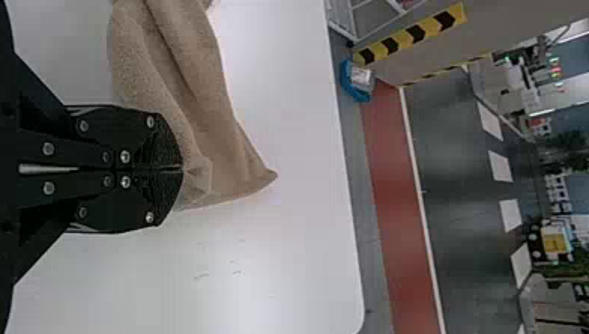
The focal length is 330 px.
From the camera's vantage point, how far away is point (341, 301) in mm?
524

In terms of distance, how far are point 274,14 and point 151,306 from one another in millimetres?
471

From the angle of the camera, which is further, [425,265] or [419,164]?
[419,164]

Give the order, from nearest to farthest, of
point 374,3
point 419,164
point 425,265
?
point 374,3
point 425,265
point 419,164

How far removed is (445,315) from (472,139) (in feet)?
10.494

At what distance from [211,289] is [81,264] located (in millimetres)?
134

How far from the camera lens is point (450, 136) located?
4188 millimetres

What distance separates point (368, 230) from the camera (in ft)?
7.204

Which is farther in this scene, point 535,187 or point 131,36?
point 535,187

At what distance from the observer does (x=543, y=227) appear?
7156mm

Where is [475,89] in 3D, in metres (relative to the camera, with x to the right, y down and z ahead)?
(3.354, -1.435, 6.034)

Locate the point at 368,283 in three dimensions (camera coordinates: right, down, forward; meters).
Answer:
(0.471, 0.739, 2.068)

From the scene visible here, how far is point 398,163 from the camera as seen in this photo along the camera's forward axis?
2807 mm

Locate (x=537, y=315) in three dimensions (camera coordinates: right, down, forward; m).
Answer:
(4.354, 2.659, 5.836)

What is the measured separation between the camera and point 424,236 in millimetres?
2910

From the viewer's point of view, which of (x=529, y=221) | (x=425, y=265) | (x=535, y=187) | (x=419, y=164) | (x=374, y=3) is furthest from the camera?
(x=535, y=187)

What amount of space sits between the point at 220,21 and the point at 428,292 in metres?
2.901

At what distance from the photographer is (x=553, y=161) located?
11.773 meters

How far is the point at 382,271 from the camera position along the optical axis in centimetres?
223.0

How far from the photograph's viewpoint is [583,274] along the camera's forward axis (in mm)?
6503

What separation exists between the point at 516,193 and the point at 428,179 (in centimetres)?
556.7

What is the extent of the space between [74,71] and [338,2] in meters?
2.397

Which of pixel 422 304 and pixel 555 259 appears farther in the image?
pixel 555 259
